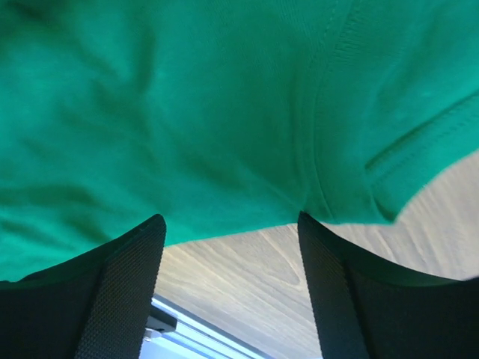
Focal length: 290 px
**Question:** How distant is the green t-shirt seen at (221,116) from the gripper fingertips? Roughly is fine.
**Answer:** 5cm.

